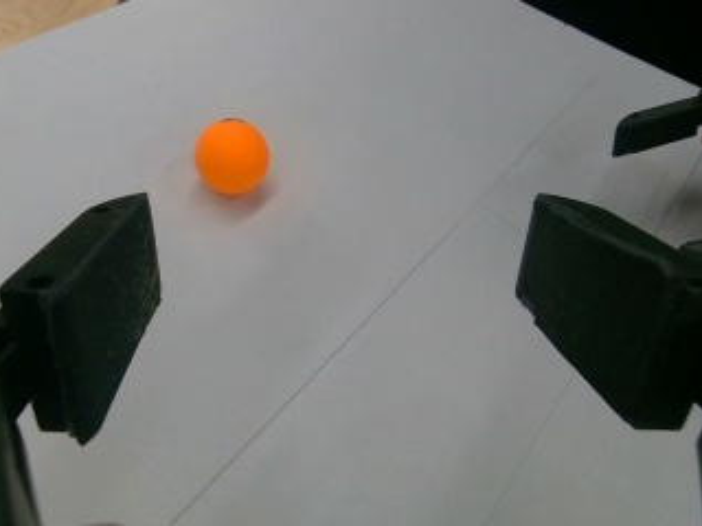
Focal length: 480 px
1. In this image, which is closer: the spot at pixel (75,301) or the spot at pixel (540,360)?
spot at pixel (75,301)
2. Out of the spot at pixel (312,44) and the spot at pixel (71,117), which one is the farther away?
spot at pixel (312,44)
3. what is distance of the spot at pixel (404,323) to the camera
[inches] Leave out the unit.
9.5
4. Is it the spot at pixel (371,108) or the spot at pixel (663,264) that's closer to the camera?
spot at pixel (663,264)
5. Judging from the image, how far is the spot at pixel (71,117) from the spot at pixel (371,108)? [inches] Leave out the unit.
7.6
